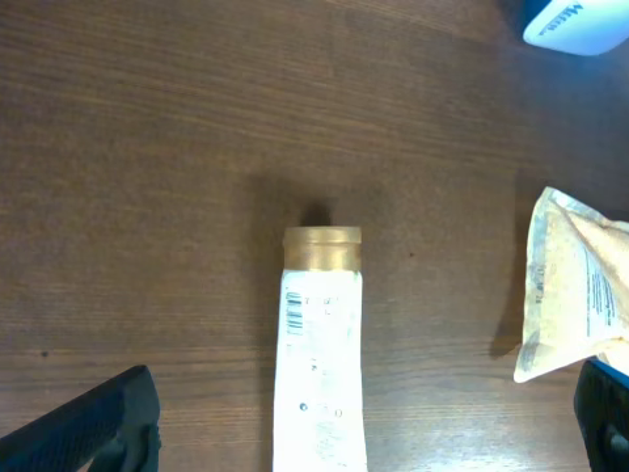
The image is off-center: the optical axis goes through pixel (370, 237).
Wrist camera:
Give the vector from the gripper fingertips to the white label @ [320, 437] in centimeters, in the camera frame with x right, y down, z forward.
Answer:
(-2.8, 8.3, 15.2)
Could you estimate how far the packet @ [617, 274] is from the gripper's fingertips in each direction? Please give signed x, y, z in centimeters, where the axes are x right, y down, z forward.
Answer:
(20.5, -0.3, 25.3)
